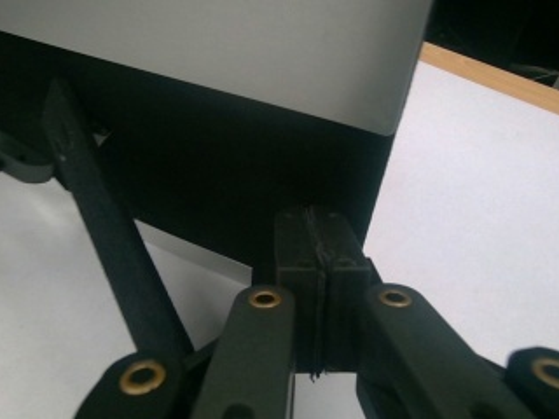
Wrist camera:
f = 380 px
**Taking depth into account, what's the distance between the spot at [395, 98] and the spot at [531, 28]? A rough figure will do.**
roughly 1.60 meters

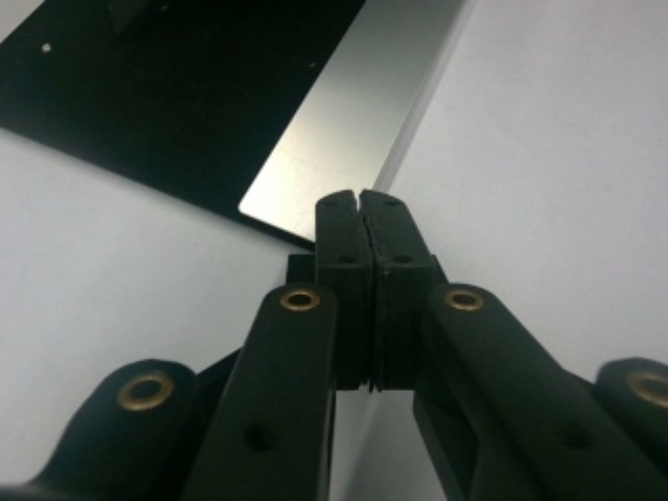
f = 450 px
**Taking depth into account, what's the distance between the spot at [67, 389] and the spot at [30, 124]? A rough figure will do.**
roughly 0.08 meters

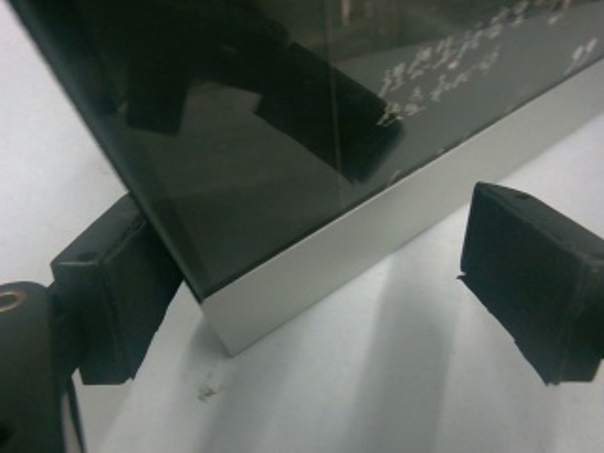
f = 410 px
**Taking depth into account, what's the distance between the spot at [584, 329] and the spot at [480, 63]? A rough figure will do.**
roughly 0.06 meters

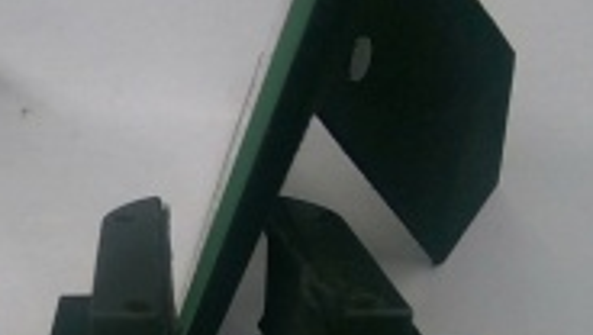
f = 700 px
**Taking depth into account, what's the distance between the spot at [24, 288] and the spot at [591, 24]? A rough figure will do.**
roughly 0.27 meters

